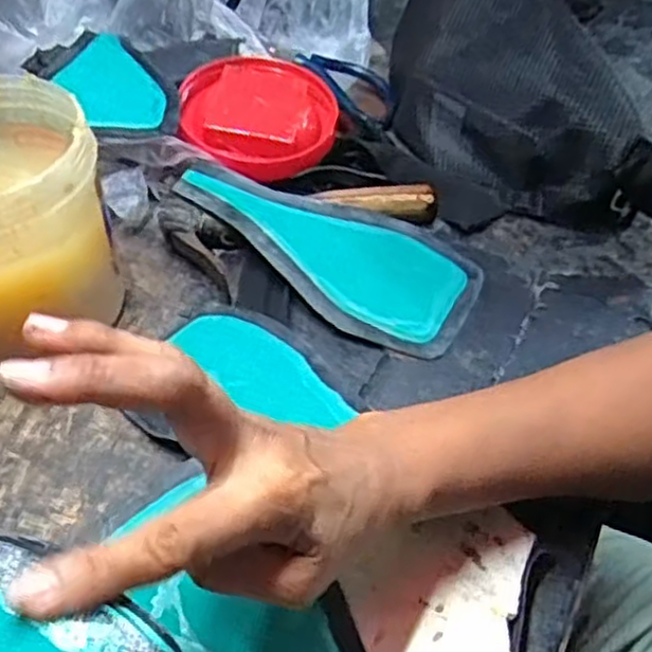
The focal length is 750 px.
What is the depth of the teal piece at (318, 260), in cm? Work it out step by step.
Opposite edges: (176, 181), (462, 323)
Physical size ~ 21.6 cm
Size in the image = sqrt((462 - 176)**2 + (323 - 181)**2) = 319 px
Distance = focal length * physical size / size in the image = 750 * 21.6 / 319 = 50.8 cm
